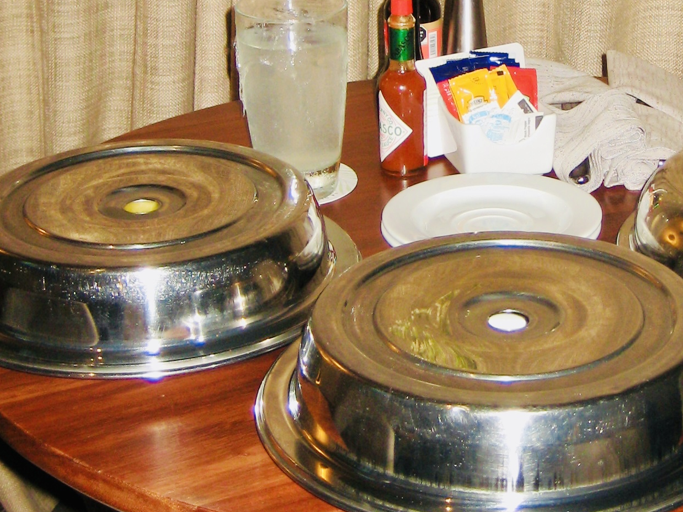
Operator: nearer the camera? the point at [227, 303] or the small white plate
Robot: The point at [227, 303]
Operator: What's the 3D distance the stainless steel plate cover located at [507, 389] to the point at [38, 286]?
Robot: About 0.3 meters
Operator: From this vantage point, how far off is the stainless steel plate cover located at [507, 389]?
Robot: About 1.0 meters
